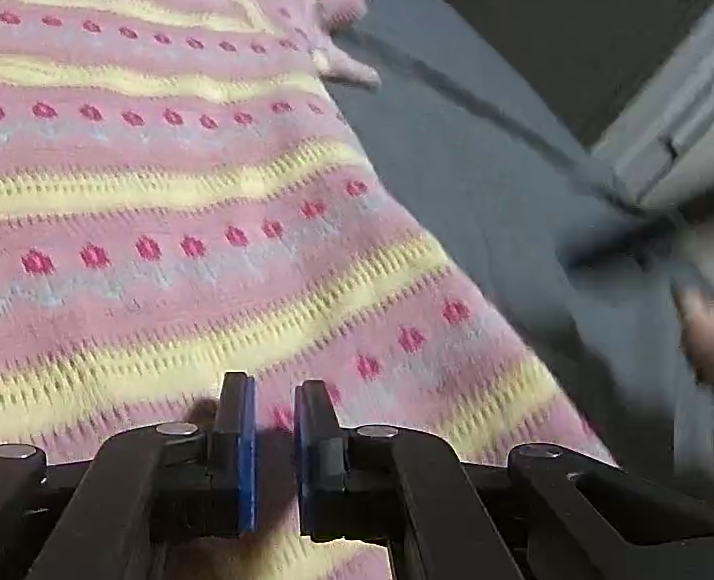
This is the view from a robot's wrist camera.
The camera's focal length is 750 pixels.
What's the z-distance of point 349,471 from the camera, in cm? approximately 10.7 centimetres
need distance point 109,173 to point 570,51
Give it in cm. approximately 253.0 centimetres
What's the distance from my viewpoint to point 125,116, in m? approximately 0.237 metres
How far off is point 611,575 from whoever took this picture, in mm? approximately 70 millimetres
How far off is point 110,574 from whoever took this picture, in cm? approximately 6.7 centimetres
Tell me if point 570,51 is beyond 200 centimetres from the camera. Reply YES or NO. YES
